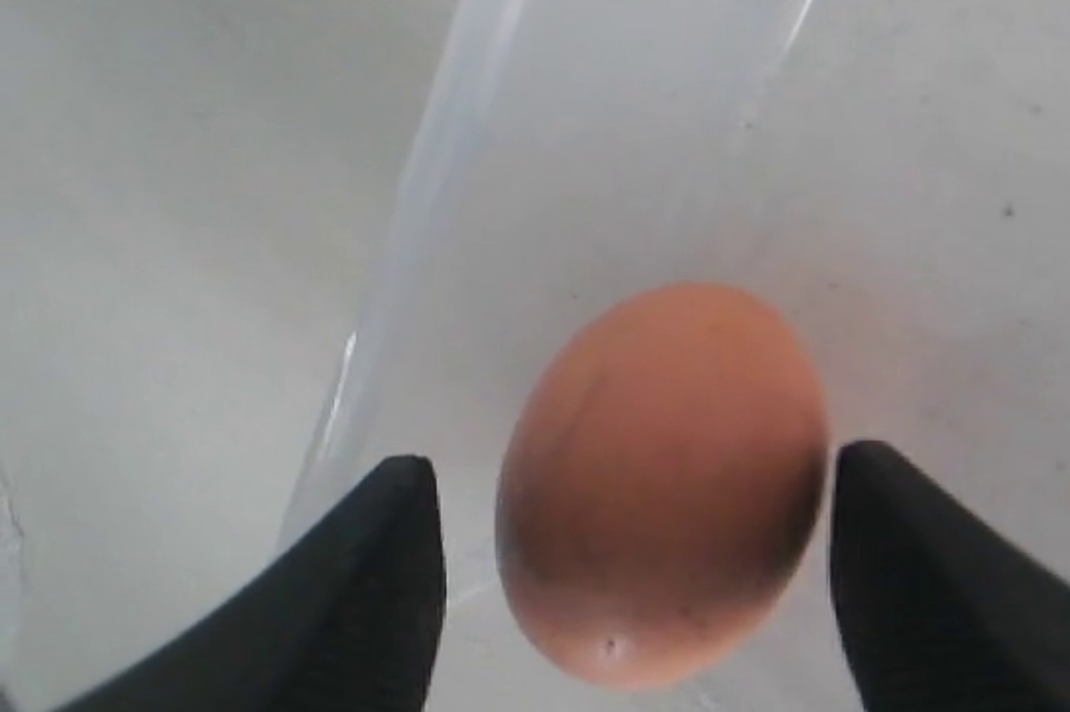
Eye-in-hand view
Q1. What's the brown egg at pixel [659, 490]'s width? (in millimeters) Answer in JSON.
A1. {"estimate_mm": 39}

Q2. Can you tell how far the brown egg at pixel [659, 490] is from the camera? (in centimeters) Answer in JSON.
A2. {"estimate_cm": 11}

